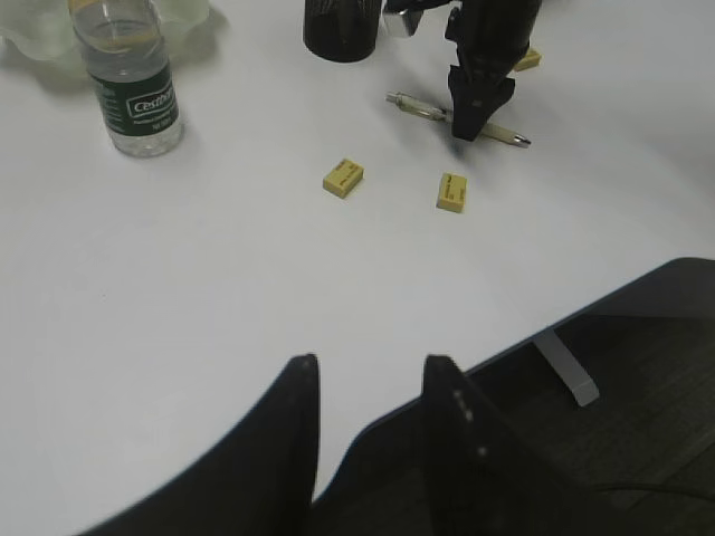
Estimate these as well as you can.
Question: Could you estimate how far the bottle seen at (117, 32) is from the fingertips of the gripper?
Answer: 35.6cm

